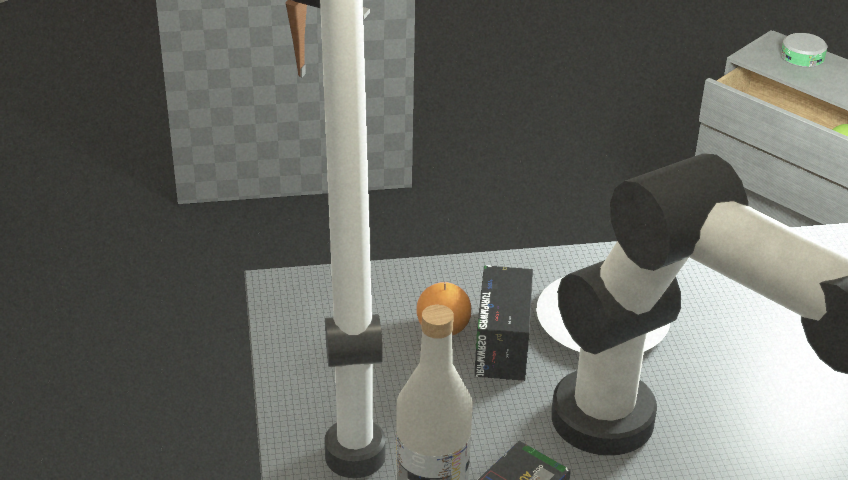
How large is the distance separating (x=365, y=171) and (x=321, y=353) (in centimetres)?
40.1

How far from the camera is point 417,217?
10.290 ft

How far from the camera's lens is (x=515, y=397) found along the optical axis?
163.7cm

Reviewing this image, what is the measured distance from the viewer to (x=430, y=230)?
3097mm

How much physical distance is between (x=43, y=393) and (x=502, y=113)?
1.428m

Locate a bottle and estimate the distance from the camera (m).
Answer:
(434, 409), 1.322 m

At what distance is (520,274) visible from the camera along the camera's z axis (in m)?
1.704

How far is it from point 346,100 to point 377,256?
5.597ft

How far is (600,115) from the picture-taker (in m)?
3.515

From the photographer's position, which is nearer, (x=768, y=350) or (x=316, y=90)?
(x=768, y=350)

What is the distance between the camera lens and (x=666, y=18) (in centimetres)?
395.8

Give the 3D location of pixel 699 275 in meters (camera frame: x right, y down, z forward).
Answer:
(0.372, 0.048, 1.836)

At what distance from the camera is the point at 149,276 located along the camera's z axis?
294.1cm

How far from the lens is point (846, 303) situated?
1.261 m

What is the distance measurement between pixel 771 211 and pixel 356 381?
1467 mm

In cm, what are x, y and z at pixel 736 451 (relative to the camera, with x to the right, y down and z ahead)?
(36.1, 24.5, 157.2)

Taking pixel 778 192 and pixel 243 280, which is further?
pixel 243 280

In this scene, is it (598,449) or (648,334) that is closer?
(598,449)
